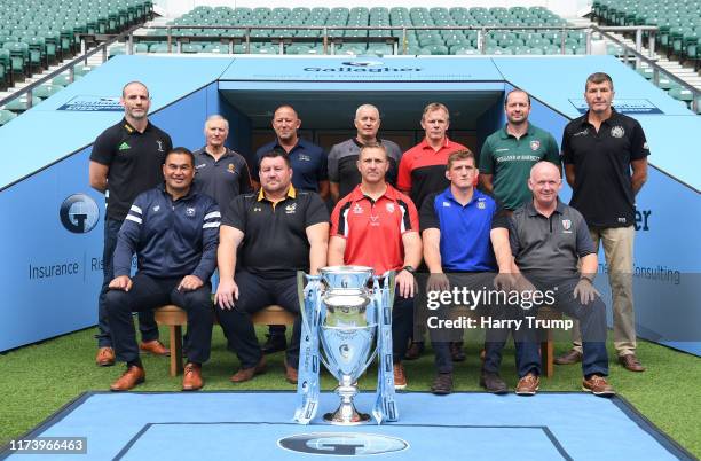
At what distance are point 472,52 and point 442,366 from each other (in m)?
8.57

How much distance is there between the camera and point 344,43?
40.3 feet

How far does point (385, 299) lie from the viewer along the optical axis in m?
4.28

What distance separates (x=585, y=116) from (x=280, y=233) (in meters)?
2.06

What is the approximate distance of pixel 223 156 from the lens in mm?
5961

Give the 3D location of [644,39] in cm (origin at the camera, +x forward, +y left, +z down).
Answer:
(1720, -574, -372)

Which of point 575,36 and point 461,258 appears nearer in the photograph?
point 461,258

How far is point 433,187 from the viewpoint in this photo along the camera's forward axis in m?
5.73

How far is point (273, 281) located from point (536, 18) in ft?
49.4

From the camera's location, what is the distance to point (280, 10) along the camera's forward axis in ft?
65.2

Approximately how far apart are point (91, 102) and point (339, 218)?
367cm

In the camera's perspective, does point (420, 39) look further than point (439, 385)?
Yes

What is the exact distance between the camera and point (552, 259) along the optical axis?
5102 mm

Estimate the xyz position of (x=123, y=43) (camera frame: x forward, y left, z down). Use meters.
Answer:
(15.28, 3.94, -3.25)

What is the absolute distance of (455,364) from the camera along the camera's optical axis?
18.9ft

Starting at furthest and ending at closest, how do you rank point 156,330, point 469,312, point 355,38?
point 355,38, point 156,330, point 469,312

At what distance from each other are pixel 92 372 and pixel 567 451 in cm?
306

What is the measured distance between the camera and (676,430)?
413 cm

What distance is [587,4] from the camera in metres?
21.1

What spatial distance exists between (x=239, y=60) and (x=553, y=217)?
16.2 feet

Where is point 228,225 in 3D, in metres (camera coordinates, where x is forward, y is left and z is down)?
(5.22, 0.72, -0.03)

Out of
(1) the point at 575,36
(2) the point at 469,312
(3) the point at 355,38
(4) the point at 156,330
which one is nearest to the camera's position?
(2) the point at 469,312

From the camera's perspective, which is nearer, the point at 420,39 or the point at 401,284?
the point at 401,284
